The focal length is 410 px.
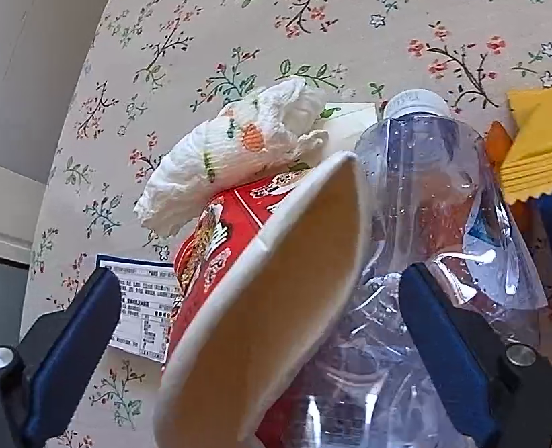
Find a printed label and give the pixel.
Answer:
(144, 312)

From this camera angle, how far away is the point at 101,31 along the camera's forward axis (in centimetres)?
35.5

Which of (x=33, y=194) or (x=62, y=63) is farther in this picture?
(x=62, y=63)

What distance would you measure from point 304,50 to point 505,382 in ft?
0.708

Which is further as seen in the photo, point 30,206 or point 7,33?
point 7,33

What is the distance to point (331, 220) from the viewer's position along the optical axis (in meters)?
0.101

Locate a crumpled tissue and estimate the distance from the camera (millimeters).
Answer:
(241, 143), 155 millimeters

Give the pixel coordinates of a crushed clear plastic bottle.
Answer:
(410, 258)

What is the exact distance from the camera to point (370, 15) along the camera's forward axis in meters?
0.217

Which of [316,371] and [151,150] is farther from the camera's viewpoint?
[151,150]

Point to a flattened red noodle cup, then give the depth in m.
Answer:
(261, 312), 0.099 m

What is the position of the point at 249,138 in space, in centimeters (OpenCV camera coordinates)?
(-1.0, -3.2, 15.5)

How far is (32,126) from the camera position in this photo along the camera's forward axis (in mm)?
450

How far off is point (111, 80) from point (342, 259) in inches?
11.72

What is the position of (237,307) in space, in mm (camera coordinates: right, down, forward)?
(-9, 20, 96)

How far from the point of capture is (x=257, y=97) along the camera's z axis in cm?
16.4

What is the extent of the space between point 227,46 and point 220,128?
13.3cm

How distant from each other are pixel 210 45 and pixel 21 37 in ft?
1.089

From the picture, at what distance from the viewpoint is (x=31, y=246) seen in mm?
321

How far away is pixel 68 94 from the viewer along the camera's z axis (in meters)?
0.495

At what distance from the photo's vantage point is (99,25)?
1.184ft
